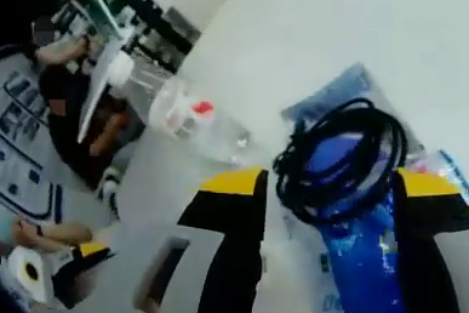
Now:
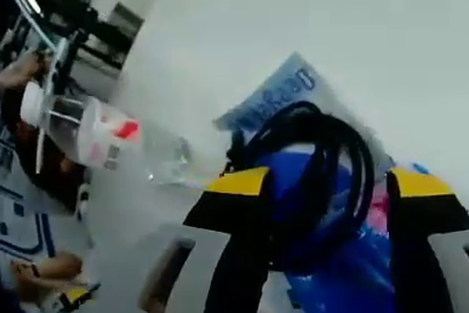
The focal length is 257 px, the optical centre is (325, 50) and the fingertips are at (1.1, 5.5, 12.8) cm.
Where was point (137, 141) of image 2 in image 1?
[210, 119]
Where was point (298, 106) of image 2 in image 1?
[355, 101]
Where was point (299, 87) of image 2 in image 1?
[358, 88]
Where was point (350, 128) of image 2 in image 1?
[394, 119]
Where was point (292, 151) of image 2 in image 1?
[349, 134]
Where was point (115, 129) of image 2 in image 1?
[194, 104]
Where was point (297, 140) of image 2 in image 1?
[351, 129]
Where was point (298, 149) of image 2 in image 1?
[354, 133]
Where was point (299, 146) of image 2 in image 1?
[355, 130]
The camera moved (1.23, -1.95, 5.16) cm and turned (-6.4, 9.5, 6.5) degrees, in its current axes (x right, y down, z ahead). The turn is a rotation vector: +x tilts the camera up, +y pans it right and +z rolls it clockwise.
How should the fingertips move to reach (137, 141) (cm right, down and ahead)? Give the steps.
In image 1: (210, 119)
Lens distortion: too large to triangulate
Depth by eye: about 15.9 cm
Right of the camera: about -15.4 cm
Down from the camera: about 7.4 cm
Offset = (right, down, depth) - fingertips = (-15.4, 7.4, 15.9) - (1.1, 5.5, 12.8) = (-16.5, 1.9, 3.1) cm
Between the fingers? no
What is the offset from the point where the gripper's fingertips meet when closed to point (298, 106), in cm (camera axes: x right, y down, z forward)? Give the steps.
In image 1: (355, 101)
Lens distortion: small
Without the rotation = (355, 101) rotated by (6.4, -9.5, -6.5) degrees = (316, 70)
Parallax in y = 70 - 106 = -36 px
Pixels from centre = 70 - 50 = 20 px
Depth = (focal length * move down - pixels from centre * move ahead) / parallax = (257 * (-1.95) - 20 * 5.16) / (-36) = (-501.15 - 103.2) / (-36) = -604.35 / (-36) = 16.8 cm
Right of the camera = (x - centre x) * depth / focal length = (298 - 325) * 16.8 / 257 = -1.8 cm
Down from the camera = (y - centre y) * depth / focal length = (106 - 50) * 16.8 / 257 = 3.7 cm
Offset = (right, down, depth) - fingertips = (-1.8, 3.7, 16.8) - (1.1, 5.5, 12.8) = (-2.9, -1.8, 4.0) cm
Between the fingers? no
